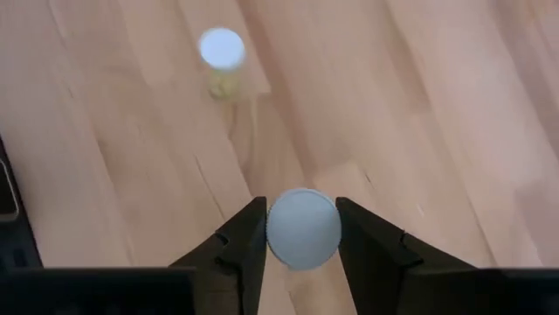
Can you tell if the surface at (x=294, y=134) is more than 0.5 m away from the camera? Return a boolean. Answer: False
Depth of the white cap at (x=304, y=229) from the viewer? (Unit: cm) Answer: About 9.5 cm.
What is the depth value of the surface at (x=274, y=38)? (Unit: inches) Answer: Somewhere near 9.7 in.
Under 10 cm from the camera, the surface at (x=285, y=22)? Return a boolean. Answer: False
